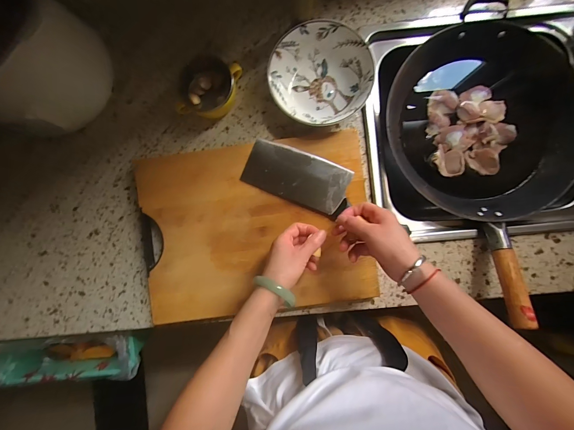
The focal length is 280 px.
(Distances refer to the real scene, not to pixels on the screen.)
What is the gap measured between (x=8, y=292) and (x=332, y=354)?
60.2 cm

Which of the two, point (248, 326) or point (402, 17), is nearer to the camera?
point (248, 326)

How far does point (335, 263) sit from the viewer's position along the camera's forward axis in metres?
0.483

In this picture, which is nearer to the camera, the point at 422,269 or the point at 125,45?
the point at 422,269

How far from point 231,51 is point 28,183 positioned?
0.460m

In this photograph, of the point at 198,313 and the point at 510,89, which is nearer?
the point at 198,313

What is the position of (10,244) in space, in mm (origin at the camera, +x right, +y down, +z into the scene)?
(-518, 56, 527)

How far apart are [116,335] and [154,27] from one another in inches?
23.05

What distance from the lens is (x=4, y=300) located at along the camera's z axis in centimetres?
52.8

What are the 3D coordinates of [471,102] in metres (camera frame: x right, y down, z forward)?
(0.358, -0.219, 0.545)

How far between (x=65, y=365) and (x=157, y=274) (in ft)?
1.121

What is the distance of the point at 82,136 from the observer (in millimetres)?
531

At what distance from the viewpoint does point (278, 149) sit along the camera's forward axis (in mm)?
488

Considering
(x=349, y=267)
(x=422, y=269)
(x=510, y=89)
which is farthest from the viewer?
(x=510, y=89)

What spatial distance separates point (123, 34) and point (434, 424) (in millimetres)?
711

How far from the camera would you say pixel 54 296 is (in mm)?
524

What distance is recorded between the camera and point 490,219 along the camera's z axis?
484mm

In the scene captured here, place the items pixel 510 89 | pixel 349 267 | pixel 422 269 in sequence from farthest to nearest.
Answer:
pixel 510 89 > pixel 349 267 > pixel 422 269

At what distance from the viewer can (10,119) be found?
41.5 centimetres

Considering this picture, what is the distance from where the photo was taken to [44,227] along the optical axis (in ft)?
1.728

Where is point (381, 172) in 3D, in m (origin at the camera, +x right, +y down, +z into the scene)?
(0.175, -0.079, 0.518)

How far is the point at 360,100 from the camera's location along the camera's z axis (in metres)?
0.469

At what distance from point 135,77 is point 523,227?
0.761 meters
